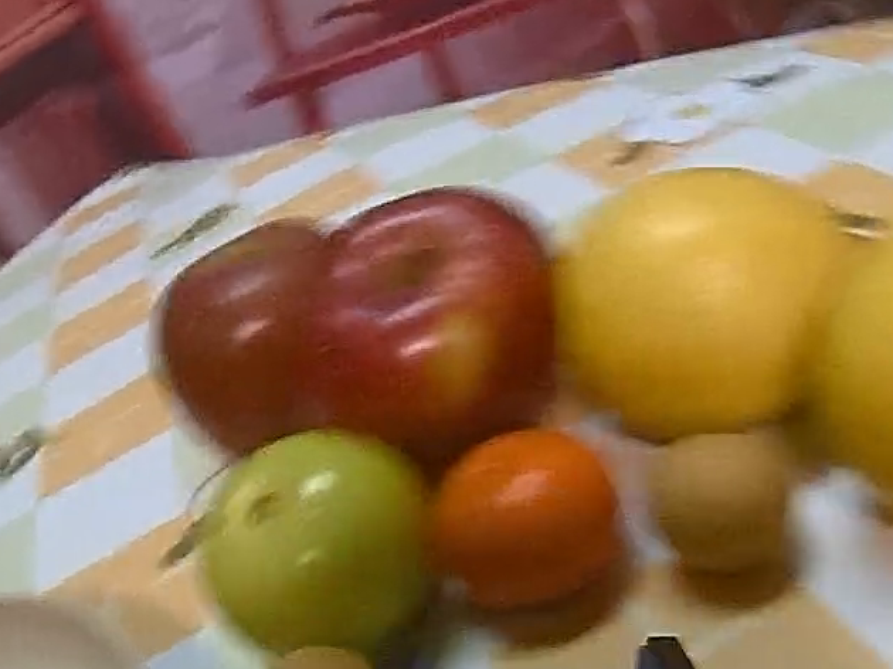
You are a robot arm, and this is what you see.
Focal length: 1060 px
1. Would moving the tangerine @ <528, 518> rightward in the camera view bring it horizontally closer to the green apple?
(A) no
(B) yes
A
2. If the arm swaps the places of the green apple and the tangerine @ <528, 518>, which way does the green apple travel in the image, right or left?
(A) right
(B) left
A
